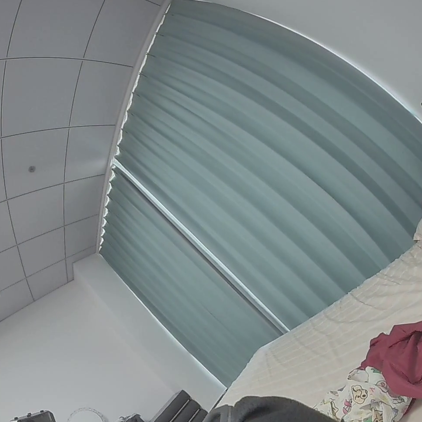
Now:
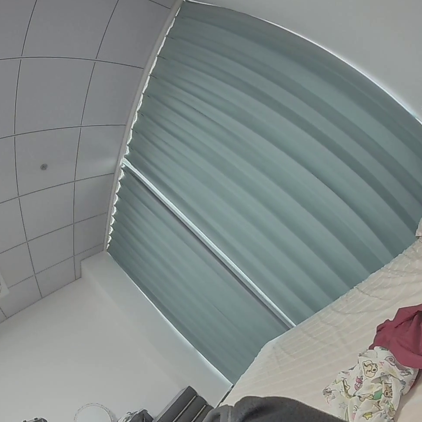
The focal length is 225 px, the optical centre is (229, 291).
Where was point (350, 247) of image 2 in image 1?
[345, 251]
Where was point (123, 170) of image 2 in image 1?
[113, 171]
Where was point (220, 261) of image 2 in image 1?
[211, 264]
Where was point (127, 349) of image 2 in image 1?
[120, 353]
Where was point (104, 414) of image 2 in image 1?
[96, 419]
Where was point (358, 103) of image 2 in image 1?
[353, 100]
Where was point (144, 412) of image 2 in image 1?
[136, 417]
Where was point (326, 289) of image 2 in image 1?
[321, 294]
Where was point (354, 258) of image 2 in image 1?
[350, 263]
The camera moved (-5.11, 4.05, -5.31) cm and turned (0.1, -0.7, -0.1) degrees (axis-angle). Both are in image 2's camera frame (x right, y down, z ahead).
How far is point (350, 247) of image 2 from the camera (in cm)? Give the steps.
In image 1: (345, 251)
Lens distortion: too large to triangulate
Depth ~ 149.4 cm
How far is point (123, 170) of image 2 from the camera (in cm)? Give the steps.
In image 1: (113, 171)
Lens distortion: too large to triangulate
Depth ~ 232.4 cm
